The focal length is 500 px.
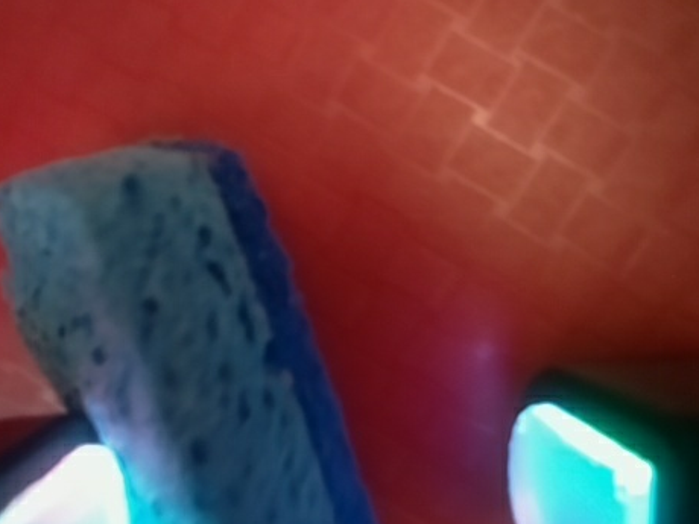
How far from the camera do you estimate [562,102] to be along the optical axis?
0.068 m

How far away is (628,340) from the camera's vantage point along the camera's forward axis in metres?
0.071

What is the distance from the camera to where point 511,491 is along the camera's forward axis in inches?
2.68

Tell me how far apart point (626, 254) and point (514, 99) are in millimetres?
26

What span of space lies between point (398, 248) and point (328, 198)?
12mm

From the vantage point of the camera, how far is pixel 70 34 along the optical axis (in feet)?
0.227

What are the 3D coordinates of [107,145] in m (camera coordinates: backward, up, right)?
(-0.071, 0.017, -0.035)

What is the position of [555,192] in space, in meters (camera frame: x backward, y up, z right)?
(-0.069, 0.009, 0.028)

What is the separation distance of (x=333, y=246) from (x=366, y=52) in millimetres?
27

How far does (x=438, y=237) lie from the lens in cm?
7.0

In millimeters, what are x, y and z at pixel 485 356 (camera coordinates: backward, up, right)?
(-72, -13, 19)

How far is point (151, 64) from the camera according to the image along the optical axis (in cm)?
6.9

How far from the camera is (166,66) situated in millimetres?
69

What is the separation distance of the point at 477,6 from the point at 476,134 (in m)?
0.017

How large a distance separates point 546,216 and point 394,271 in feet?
0.072

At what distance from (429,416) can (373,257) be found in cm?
2.5

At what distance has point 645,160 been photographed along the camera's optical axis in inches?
2.68

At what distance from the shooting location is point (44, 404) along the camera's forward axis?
76 mm
